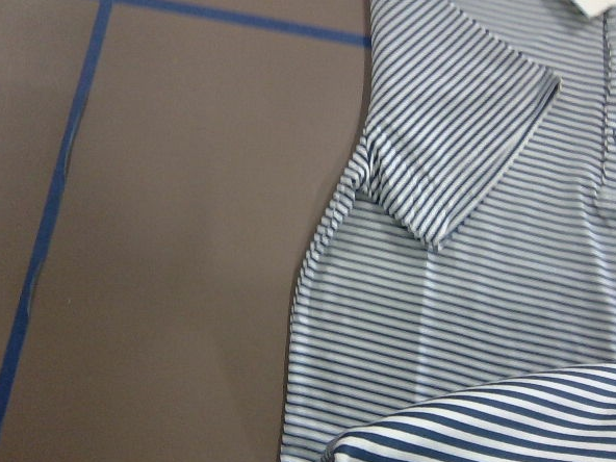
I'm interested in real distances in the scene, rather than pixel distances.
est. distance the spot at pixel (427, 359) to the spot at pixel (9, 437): 269 mm
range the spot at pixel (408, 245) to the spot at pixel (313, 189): 77 mm
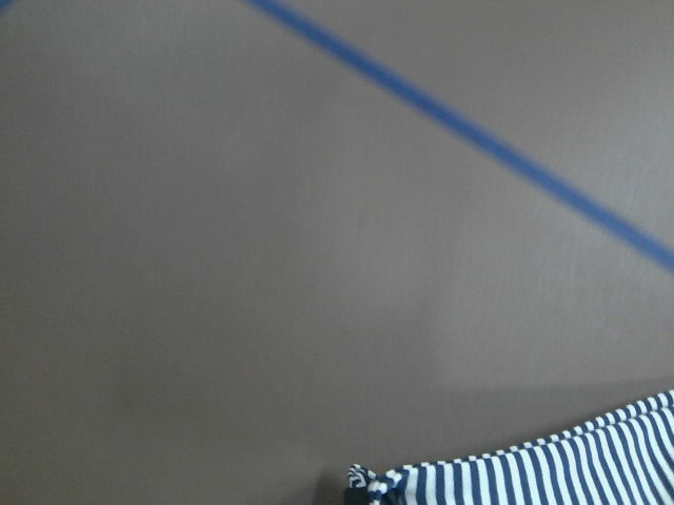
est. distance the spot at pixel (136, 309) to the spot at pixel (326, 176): 101 mm
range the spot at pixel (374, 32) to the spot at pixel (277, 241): 123 mm
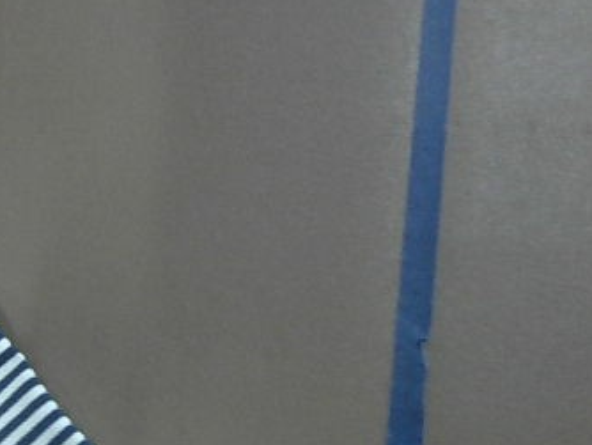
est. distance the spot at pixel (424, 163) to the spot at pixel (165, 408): 107 mm
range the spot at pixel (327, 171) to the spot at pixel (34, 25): 117 mm
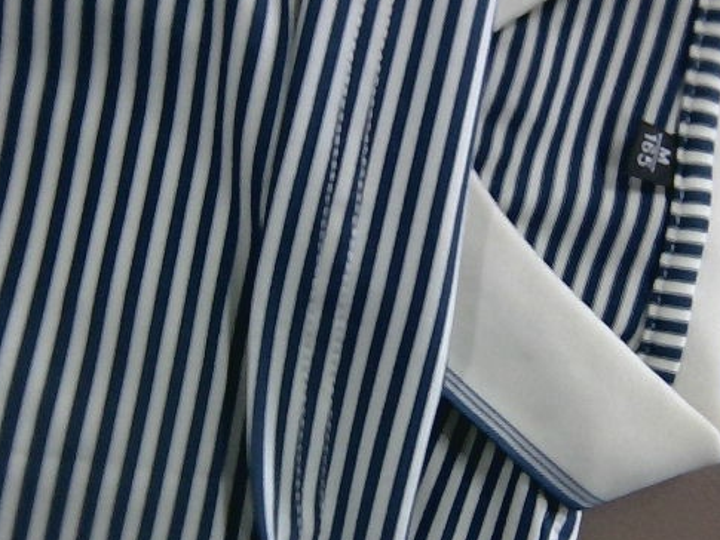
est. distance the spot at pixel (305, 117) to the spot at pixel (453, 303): 52 mm
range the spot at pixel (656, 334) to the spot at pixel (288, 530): 101 mm
